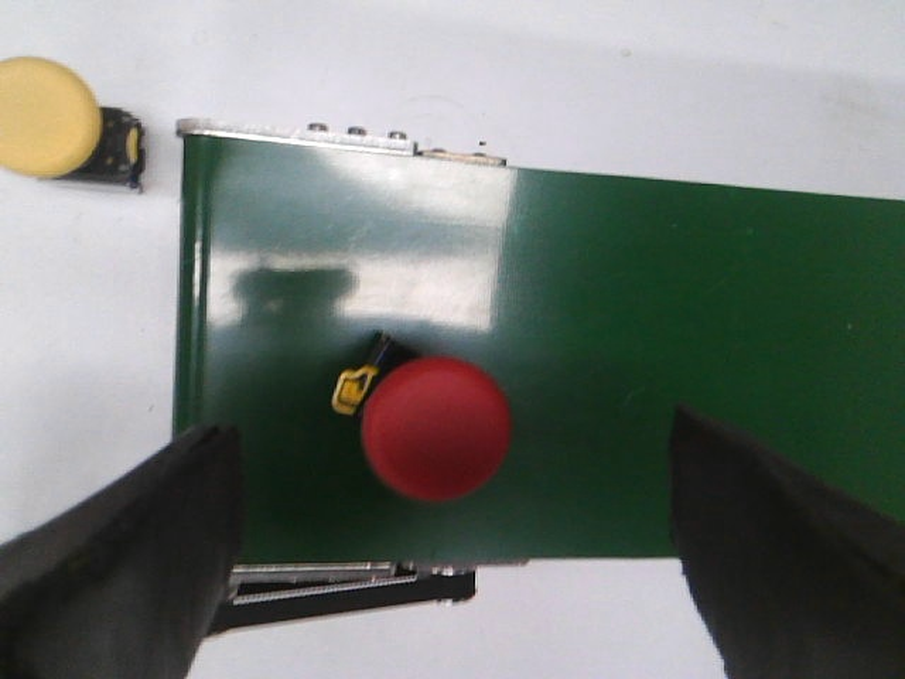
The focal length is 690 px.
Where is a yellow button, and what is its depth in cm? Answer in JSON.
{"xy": [48, 106], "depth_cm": 21.9}
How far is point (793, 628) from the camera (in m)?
0.078
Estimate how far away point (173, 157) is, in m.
0.296
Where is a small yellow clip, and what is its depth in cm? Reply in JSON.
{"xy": [354, 382], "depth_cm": 24.5}
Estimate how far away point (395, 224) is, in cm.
24.8
